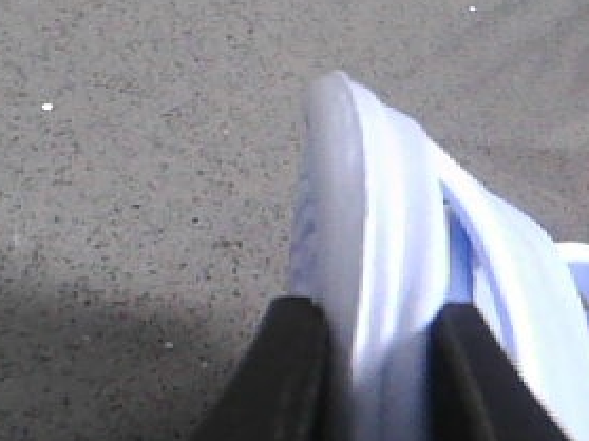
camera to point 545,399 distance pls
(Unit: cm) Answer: 13.5 centimeters
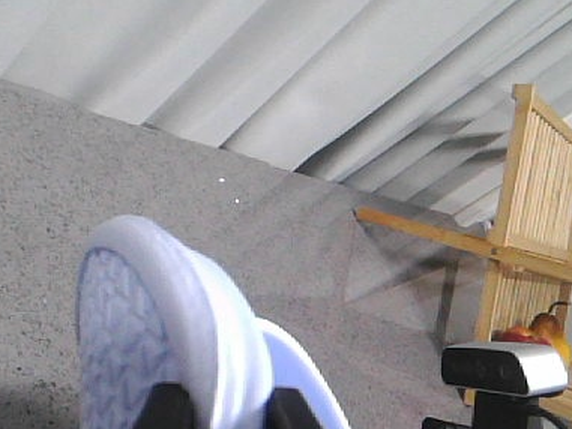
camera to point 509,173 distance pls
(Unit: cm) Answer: 96.7 centimeters
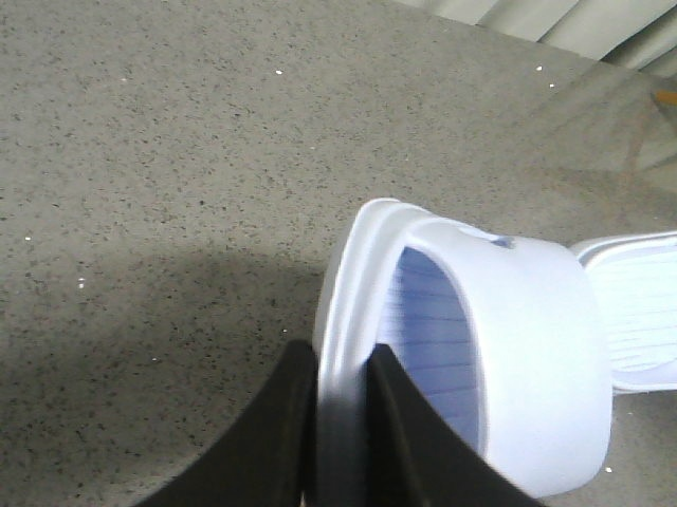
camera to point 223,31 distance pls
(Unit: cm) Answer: 39.8 centimeters
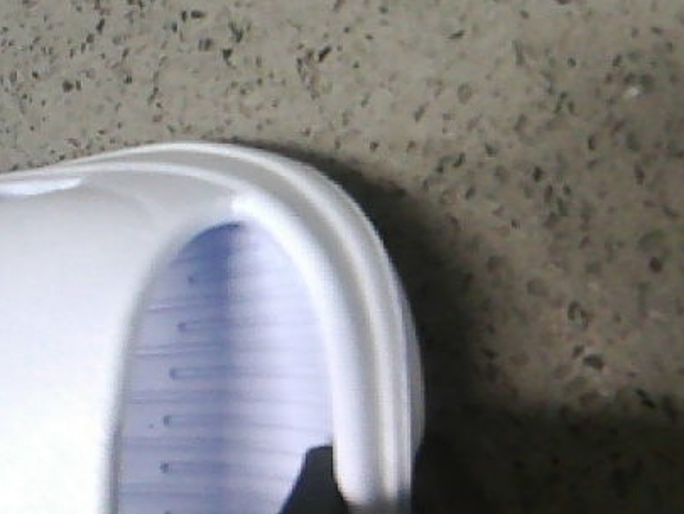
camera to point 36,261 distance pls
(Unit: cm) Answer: 14.3 centimeters
